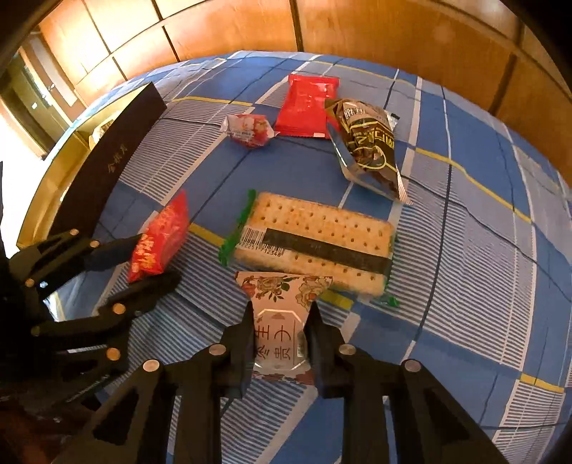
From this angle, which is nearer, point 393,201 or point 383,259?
point 383,259

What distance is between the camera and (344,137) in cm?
15.0

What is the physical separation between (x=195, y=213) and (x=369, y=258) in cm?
12.8

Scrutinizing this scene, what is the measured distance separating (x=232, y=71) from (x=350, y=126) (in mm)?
260

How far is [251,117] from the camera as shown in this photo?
0.154 metres

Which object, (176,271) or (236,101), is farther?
(236,101)

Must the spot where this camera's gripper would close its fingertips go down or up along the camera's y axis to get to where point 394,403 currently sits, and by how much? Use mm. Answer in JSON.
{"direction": "down", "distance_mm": 21}

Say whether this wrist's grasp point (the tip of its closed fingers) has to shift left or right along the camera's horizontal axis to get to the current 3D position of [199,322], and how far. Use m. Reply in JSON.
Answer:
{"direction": "left", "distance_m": 0.053}

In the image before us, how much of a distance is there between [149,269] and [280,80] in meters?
0.274

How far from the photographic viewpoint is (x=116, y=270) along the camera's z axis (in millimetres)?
148

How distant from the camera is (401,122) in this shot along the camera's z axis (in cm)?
17.7

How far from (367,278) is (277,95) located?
0.757 feet

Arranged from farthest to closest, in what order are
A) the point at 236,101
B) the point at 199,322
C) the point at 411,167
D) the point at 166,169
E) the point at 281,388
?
the point at 236,101 > the point at 166,169 > the point at 411,167 > the point at 199,322 > the point at 281,388

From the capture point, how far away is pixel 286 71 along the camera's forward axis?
0.240 m

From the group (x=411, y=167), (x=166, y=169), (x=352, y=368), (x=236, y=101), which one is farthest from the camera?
(x=236, y=101)

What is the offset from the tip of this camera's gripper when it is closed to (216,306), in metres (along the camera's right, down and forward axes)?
(-0.042, -0.001, 0.001)

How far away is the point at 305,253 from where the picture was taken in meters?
0.120

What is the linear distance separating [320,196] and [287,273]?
6.6 cm

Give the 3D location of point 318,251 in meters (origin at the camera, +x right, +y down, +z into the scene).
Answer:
(0.020, 0.001, 0.119)

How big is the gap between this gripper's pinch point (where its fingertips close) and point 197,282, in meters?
0.060

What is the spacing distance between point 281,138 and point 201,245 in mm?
119

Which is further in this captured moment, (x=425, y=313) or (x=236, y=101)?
(x=236, y=101)

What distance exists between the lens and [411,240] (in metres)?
0.131

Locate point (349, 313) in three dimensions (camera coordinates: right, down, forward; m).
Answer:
(0.039, 0.037, 0.119)

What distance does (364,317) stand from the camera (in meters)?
0.117

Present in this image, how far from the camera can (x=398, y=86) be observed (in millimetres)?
204

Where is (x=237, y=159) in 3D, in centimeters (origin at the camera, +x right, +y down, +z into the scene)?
(-3.8, -8.0, 17.9)
